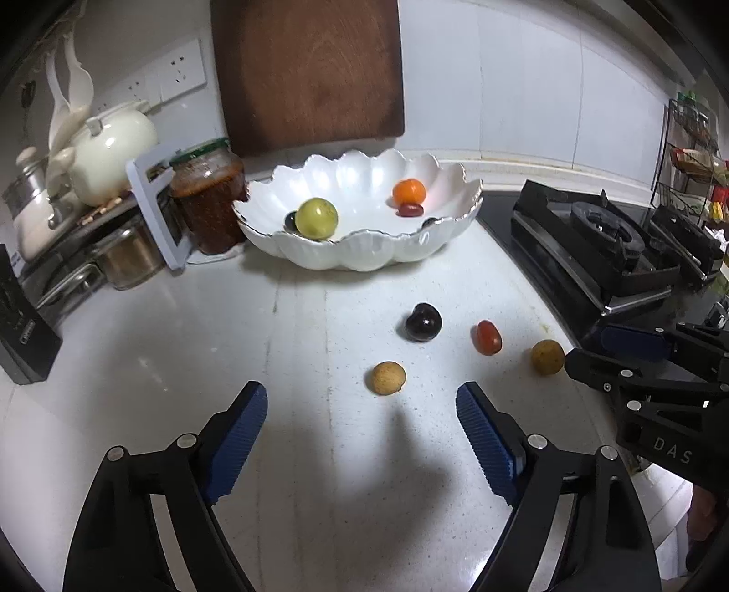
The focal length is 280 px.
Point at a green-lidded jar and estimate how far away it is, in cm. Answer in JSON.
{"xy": [206, 186], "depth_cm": 26.5}
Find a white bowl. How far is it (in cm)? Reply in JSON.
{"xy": [373, 237], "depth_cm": 19.9}
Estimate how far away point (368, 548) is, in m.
0.11
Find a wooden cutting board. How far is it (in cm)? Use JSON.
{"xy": [307, 70], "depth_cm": 27.9}
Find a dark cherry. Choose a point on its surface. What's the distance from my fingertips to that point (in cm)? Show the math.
Where the fingertips would meet: at (360, 382), depth ≈ 13.1 cm
Dark cherry: at (423, 323), depth ≈ 20.1 cm
Forward = object depth − fingertip depth = 20.1 − 13.1 = 7.0 cm
Right of the fingertips ≈ 4.6 cm
Down from the fingertips ≈ -2.4 cm
Straight-line distance = √(forward² + right² + down²) = √(7.0² + 4.6² + (-2.4)²) = 8.7 cm
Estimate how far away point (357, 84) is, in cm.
30.3
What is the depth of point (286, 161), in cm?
40.5
